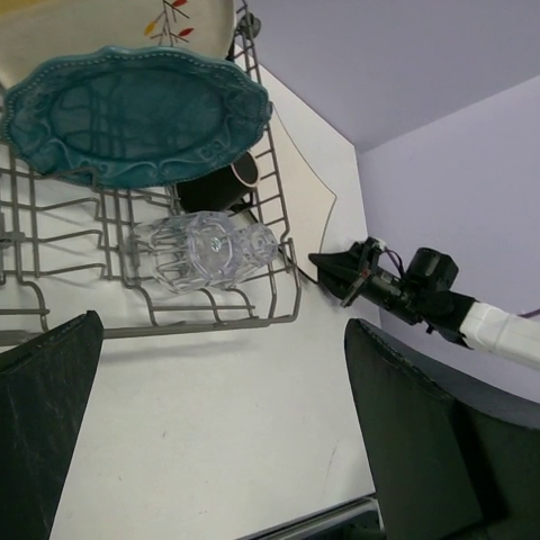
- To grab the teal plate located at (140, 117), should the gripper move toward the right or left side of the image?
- left
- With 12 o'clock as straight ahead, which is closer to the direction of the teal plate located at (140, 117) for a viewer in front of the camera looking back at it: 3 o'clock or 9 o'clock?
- 3 o'clock
